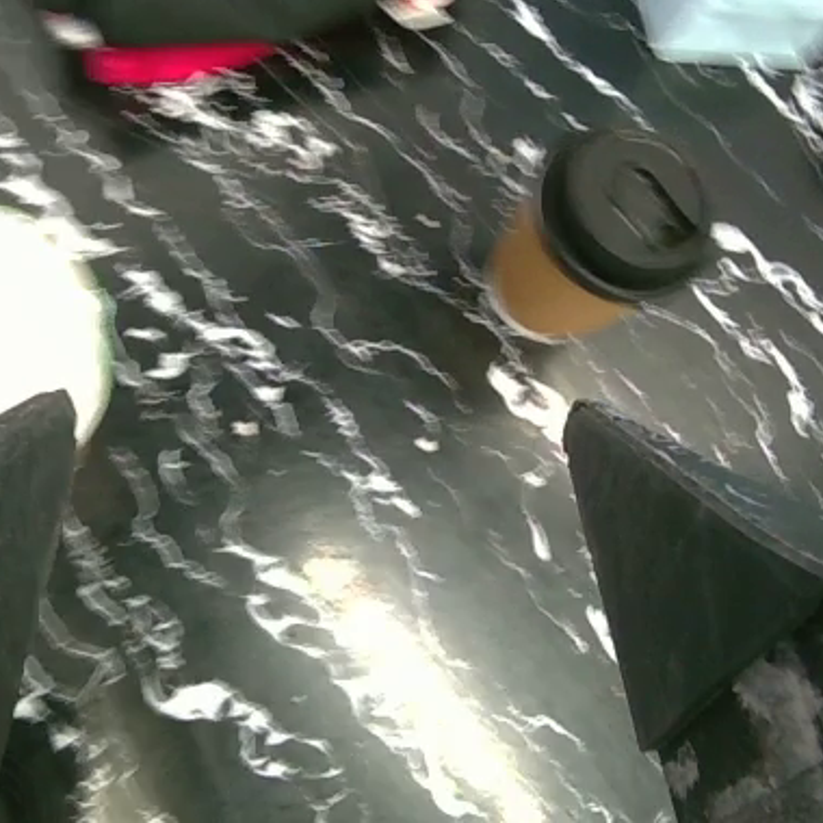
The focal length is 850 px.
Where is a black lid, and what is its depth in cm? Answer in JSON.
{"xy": [624, 204], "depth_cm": 36.8}
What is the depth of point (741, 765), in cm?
8.7
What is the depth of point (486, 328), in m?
0.454
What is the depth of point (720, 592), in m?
0.093
